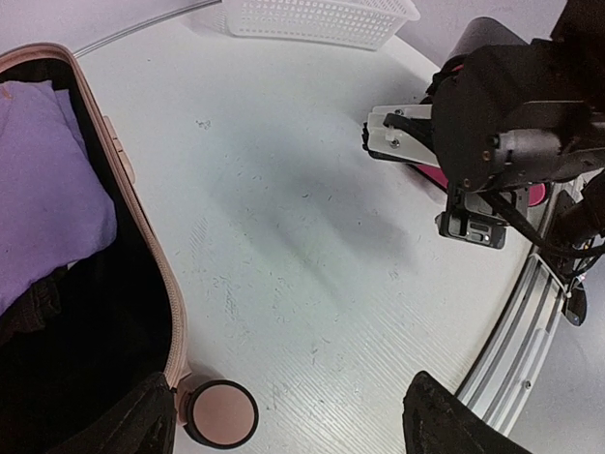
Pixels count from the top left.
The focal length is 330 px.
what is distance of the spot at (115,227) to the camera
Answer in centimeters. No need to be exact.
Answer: approximately 25 centimeters
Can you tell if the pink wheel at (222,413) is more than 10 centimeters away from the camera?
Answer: yep
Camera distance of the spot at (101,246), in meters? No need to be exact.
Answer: approximately 0.24 meters
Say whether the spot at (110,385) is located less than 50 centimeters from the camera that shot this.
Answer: yep
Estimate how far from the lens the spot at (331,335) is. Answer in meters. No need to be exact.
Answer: approximately 0.31 meters
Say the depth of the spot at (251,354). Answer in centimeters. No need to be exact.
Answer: approximately 28 centimeters
